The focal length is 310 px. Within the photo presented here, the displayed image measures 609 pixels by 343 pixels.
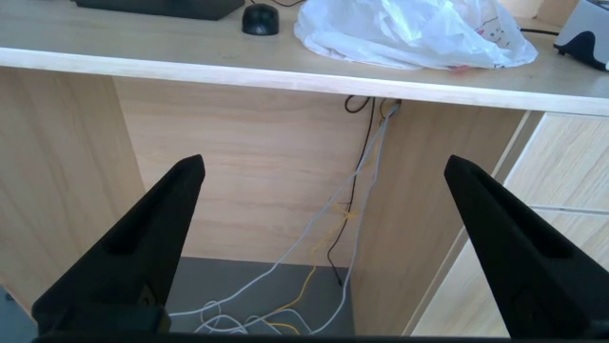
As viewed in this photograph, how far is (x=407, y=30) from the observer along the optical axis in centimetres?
28.2

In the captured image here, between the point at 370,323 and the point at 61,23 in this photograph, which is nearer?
the point at 61,23

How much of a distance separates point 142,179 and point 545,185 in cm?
100.5

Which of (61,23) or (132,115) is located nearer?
(61,23)

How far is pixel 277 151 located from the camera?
903mm

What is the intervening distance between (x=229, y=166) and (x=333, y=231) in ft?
1.380

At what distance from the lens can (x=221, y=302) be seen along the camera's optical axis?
1073 millimetres

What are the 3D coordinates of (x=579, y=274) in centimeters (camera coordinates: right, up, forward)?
(6.7, -2.3, 7.4)

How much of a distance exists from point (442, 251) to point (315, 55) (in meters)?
0.366

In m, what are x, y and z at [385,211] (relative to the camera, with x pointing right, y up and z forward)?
(0.215, -0.081, 0.793)

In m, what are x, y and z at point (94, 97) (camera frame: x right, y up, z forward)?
(-0.486, 0.193, 0.724)

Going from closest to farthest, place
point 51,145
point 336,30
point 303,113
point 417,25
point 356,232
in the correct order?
point 417,25, point 336,30, point 51,145, point 303,113, point 356,232

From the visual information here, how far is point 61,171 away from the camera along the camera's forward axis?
2.176 ft

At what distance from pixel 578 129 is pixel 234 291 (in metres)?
1.044

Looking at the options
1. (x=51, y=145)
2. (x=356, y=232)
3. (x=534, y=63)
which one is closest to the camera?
(x=534, y=63)

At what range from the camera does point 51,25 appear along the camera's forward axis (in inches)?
15.16

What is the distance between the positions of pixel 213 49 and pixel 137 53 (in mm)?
78

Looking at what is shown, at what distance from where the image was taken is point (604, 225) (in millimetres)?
433

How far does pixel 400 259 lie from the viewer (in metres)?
0.683

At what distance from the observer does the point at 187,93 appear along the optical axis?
2.635 ft

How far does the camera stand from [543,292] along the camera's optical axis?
2.96 inches

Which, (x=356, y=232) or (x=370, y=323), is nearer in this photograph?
(x=370, y=323)

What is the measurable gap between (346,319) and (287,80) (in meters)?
0.964
